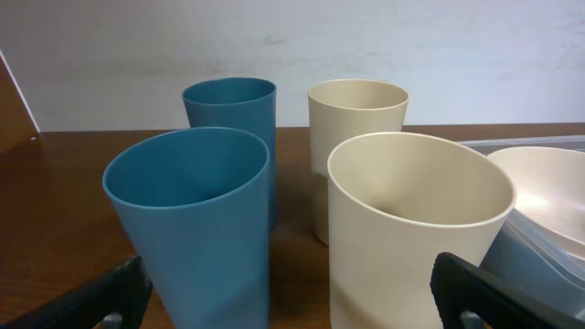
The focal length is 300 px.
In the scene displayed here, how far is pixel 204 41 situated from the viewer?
54.7cm

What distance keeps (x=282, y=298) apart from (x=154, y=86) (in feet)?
1.64

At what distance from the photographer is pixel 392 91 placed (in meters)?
0.28

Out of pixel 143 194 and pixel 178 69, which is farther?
pixel 178 69

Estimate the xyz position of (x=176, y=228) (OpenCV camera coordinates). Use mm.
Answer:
(-52, 28, 133)

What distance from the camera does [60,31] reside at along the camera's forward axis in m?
0.54

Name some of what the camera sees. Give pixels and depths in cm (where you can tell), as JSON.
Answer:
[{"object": "cream cup", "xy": [412, 219]}, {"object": "bowl", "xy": [548, 197], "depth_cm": 32.3}, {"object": "blue cup", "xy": [197, 219], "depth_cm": 13.3}]

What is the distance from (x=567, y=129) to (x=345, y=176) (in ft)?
2.17

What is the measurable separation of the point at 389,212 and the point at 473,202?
63 millimetres

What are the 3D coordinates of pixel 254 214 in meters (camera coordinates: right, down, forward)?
(-0.020, 0.026, 0.155)

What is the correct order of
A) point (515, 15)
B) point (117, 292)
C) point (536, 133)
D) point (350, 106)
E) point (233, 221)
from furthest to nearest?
point (536, 133)
point (515, 15)
point (350, 106)
point (233, 221)
point (117, 292)

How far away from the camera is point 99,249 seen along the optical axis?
1.096 ft

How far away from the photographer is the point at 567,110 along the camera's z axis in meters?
0.60

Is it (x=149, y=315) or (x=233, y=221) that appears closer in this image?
(x=233, y=221)

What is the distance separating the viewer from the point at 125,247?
0.34 m

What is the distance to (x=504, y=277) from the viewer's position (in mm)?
248

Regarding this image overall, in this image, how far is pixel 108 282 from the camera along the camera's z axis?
0.246 feet

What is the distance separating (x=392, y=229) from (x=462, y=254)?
3.2 centimetres
